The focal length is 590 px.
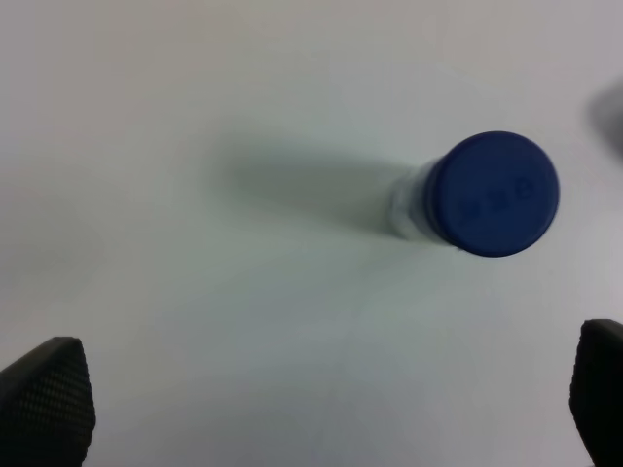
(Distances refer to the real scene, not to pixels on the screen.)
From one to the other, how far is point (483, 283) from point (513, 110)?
11.9 cm

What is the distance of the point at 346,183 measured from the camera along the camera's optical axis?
1.334 feet

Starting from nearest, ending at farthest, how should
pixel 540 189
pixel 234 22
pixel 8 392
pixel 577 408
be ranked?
pixel 8 392, pixel 577 408, pixel 540 189, pixel 234 22

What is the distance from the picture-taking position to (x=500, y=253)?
23.7 cm

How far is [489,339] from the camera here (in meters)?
0.408

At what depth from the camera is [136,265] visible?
1.340 ft

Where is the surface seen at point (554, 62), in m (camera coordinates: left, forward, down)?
(-0.162, 0.405, -0.116)

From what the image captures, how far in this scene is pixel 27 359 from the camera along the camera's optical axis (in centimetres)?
10.6

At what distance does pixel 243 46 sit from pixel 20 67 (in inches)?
5.99

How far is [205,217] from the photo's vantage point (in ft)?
1.337

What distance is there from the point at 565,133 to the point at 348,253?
0.168 m

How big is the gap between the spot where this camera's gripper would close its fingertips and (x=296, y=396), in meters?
0.301

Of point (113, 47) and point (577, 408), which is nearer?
point (577, 408)

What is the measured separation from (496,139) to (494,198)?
2.3 centimetres

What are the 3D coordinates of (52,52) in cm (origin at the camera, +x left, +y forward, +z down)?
(17.8, 40.7, -12.4)

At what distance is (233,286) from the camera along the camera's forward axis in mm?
408

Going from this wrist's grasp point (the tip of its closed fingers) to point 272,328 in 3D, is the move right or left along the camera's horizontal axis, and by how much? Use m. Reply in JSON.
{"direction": "left", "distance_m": 0.033}

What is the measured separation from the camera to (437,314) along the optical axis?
40.8 cm

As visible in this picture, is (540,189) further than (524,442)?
No

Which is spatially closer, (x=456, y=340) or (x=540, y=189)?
(x=540, y=189)

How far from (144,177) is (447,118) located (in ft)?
0.690

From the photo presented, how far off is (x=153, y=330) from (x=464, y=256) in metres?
0.219

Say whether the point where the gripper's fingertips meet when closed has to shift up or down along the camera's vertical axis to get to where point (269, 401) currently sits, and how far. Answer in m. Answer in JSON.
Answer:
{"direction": "down", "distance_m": 0.087}

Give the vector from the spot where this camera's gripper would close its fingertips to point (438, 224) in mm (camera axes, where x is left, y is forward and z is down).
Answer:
(-46, 120, -32)

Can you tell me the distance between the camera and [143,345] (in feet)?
1.342

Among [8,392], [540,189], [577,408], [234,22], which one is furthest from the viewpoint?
[234,22]

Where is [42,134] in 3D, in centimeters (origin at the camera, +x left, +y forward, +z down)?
(18.5, 40.8, -6.8)
